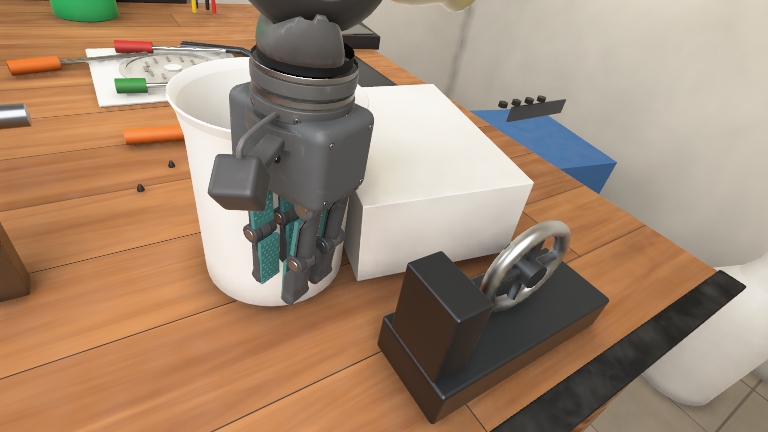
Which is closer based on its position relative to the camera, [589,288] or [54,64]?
[589,288]

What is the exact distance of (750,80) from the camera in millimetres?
1278

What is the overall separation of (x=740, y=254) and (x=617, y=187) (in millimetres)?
465

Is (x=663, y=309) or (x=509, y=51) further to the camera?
(x=509, y=51)

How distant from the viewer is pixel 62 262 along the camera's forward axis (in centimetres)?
46.8

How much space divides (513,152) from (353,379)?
618 millimetres

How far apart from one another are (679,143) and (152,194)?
1.677 meters

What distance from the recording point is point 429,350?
35.1cm

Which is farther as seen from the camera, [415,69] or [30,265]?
[415,69]

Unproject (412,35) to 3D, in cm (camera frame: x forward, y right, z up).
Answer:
(204.4, 14.2, 90.0)

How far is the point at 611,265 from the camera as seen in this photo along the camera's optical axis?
61.1 centimetres

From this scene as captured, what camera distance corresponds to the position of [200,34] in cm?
115.2

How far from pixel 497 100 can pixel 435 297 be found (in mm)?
1995

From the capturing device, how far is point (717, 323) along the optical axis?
113.8cm

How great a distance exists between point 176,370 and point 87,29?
1074 mm

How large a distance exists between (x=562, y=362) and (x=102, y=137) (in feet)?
2.496

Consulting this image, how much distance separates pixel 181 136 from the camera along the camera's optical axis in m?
0.691

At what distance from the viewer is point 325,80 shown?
221 mm

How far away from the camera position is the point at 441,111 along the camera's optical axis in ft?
2.064

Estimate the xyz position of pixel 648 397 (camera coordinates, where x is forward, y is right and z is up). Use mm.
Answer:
(1314, 848, -582)

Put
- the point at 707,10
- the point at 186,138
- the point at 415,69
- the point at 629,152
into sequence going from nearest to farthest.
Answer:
the point at 186,138, the point at 707,10, the point at 629,152, the point at 415,69

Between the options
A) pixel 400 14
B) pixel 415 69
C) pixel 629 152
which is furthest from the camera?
pixel 415 69

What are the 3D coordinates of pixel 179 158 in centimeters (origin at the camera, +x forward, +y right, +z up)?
(66.3, -33.1, 9.3)
